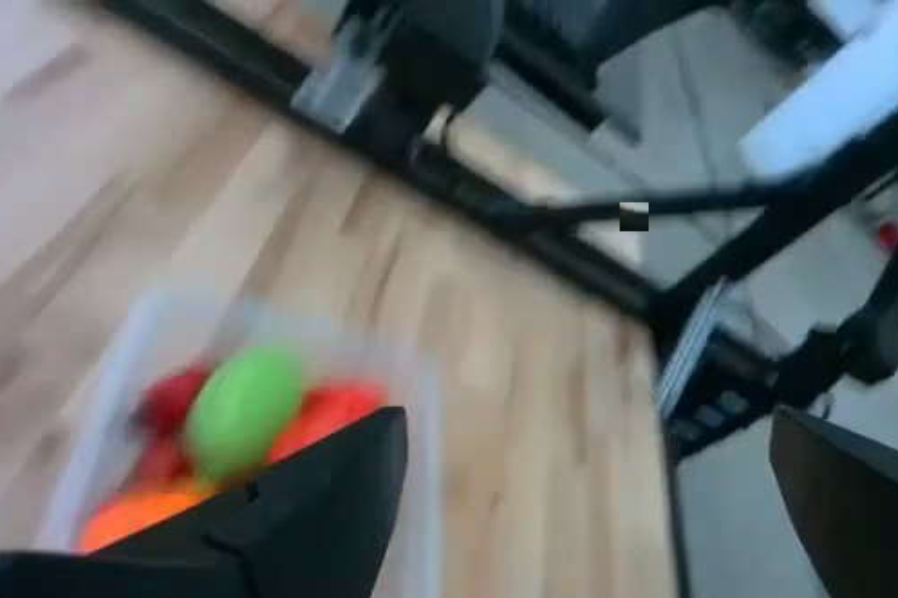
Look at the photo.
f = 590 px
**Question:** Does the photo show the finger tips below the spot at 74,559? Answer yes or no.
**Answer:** No.

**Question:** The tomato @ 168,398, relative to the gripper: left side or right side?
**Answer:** The answer is left.

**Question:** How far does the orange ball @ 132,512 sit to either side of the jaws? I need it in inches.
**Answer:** 7.4 inches to the left, approximately.

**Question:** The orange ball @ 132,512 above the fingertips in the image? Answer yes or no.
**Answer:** No.

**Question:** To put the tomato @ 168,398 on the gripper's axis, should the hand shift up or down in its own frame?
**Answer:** The gripper should go down.

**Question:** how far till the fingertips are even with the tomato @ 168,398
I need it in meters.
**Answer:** That'd be 0.185 meters.

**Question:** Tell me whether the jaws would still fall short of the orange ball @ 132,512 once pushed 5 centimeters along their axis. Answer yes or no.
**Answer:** Yes.

